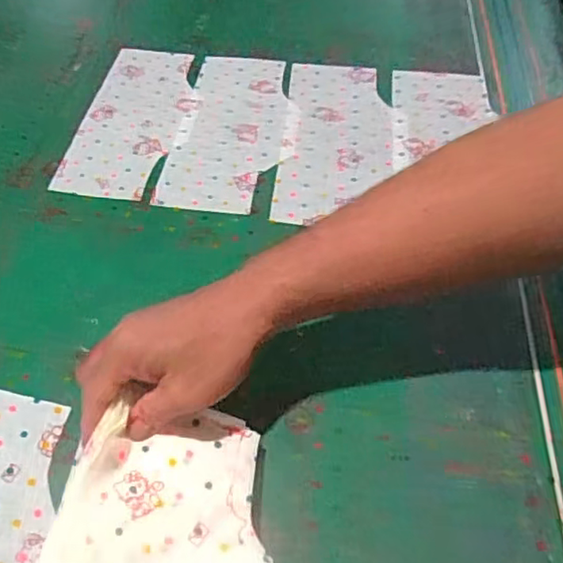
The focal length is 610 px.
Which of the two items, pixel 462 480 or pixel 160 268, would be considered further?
pixel 160 268

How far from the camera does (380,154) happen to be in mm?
685

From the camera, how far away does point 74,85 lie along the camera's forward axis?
75.2 centimetres

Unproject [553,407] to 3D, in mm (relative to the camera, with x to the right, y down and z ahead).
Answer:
(199, 94, 513)

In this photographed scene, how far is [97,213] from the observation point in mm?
605

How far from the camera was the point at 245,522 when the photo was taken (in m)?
0.398

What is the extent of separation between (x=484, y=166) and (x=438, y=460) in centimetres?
21.6

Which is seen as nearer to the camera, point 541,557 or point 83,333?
point 541,557

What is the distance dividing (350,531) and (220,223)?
0.994 feet

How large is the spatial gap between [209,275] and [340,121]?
10.67 inches

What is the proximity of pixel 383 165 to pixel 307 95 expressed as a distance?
0.146 meters

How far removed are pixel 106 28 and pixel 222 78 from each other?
0.211 metres

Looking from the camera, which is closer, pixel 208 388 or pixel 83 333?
pixel 208 388

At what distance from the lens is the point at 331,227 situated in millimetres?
406

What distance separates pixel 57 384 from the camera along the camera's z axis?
48.3cm

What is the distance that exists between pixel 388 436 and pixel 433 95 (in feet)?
1.458

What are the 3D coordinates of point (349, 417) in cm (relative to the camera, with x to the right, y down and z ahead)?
(4.7, 10.2, 48.7)

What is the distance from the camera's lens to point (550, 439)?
1.613 ft

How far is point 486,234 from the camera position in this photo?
1.284ft

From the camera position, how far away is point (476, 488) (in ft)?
1.538

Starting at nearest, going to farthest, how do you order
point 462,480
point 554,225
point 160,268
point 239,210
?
point 554,225, point 462,480, point 160,268, point 239,210

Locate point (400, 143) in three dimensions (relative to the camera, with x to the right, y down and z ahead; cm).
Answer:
(12.5, -15.2, 69.8)

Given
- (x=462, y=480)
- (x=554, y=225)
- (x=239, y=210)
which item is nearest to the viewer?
(x=554, y=225)
